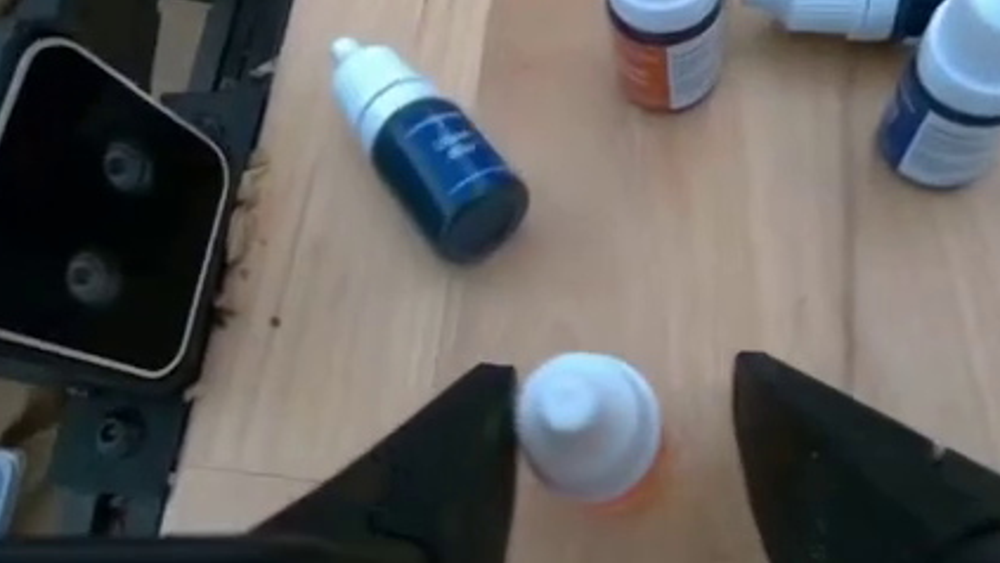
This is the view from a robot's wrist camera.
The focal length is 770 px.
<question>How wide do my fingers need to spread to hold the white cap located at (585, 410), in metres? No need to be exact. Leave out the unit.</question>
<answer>0.02</answer>
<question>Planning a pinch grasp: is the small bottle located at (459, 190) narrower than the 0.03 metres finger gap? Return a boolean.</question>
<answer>true</answer>
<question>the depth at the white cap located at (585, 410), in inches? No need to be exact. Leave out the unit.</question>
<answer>3</answer>
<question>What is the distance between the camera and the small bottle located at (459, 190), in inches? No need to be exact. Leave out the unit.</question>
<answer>5</answer>
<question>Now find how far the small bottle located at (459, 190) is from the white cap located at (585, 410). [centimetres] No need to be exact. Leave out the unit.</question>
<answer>5</answer>
